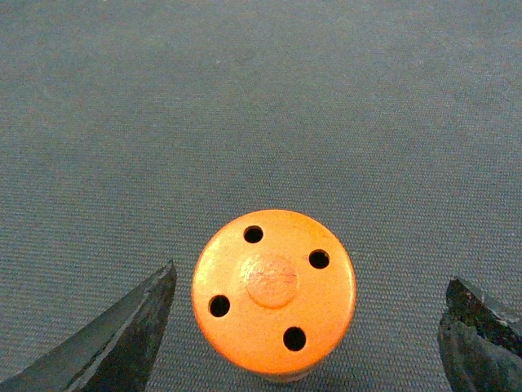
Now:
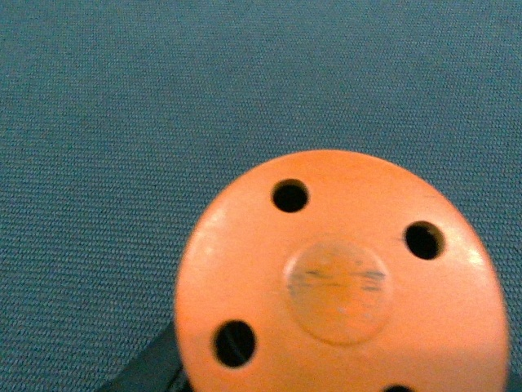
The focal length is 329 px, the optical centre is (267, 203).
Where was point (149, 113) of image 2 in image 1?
[176, 170]
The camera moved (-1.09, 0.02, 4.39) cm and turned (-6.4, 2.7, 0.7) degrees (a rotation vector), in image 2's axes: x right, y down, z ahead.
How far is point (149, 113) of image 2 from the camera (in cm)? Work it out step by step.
In image 1: (176, 170)
Lens distortion: small
Without the rotation = (176, 170) rotated by (6.4, -2.7, -0.7) degrees = (157, 133)
Disparity in y = 133 - 113 = 20 px
Pixels from centre = 133 - 203 = -70 px
Depth = (focal length * move down - pixels from centre * move ahead) / disparity = (329 * 0.02 - (-70) * 4.39) / 20 = (6.58 - (-307.3)) / 20 = 313.88 / 20 = 15.7 cm
